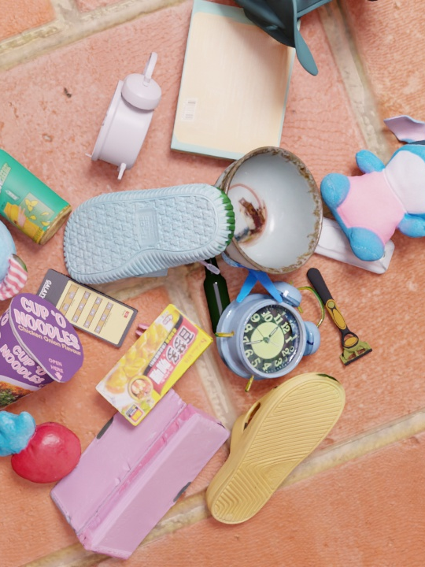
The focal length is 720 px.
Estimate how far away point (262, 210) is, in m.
0.883
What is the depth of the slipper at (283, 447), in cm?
97.3
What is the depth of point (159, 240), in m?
0.875
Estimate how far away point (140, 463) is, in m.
0.940
